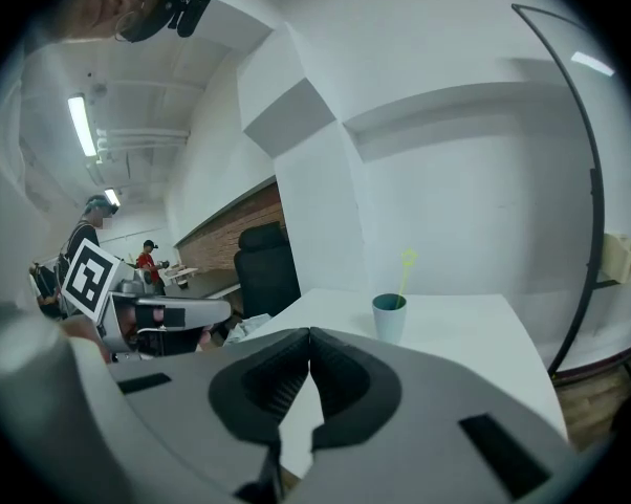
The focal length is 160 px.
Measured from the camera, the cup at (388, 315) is 12.1 inches away.
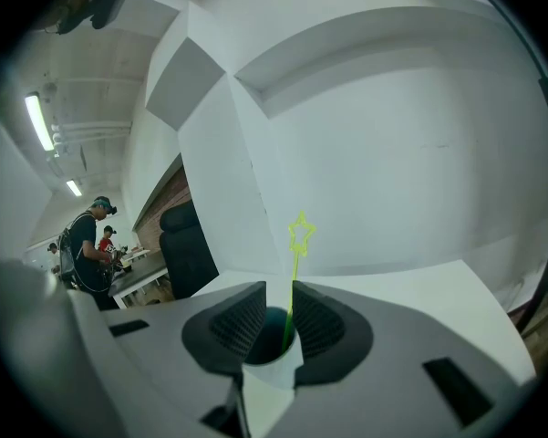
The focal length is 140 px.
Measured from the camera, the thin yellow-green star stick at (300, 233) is 21.3 inches away.
